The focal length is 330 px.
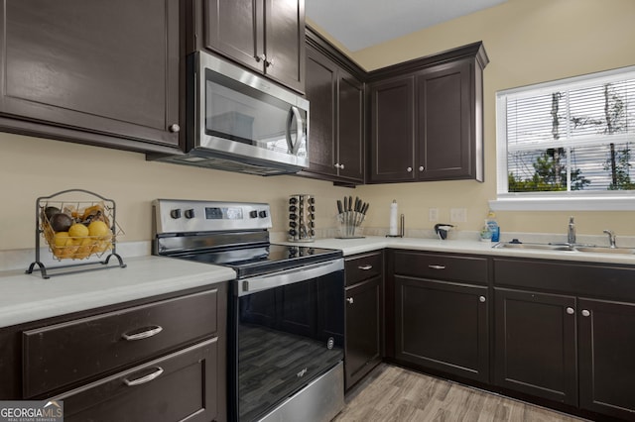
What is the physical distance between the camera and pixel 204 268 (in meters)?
1.26

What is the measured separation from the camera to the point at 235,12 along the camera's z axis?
1598 millimetres

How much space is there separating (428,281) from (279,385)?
1236 mm

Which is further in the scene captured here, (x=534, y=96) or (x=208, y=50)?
(x=534, y=96)

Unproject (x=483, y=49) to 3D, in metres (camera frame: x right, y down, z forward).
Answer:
(1.28, -1.25, 2.53)

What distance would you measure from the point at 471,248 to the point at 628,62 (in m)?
1.64

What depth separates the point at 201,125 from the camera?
1.42m

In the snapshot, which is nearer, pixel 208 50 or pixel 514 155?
pixel 208 50

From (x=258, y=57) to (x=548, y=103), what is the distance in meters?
2.22

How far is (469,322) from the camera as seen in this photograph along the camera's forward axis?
6.88 feet

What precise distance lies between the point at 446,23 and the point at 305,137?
6.23 ft

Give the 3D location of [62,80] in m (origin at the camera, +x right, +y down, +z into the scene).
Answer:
(-0.84, -0.43, 1.08)

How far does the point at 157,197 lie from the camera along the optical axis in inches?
67.0

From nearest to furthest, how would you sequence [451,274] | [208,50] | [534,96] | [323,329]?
[208,50] → [323,329] → [451,274] → [534,96]

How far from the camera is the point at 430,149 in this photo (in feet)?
8.51

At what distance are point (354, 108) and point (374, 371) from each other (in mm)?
2052

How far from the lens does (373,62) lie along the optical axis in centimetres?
328

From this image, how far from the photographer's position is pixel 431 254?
2.23 metres

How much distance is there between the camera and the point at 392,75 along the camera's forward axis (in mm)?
2740

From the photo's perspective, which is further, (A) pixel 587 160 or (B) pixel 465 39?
(B) pixel 465 39

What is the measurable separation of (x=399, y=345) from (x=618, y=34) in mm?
2609

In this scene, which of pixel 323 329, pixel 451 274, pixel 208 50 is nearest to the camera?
pixel 208 50

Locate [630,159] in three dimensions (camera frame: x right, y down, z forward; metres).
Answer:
(2.12, -0.35, 2.22)
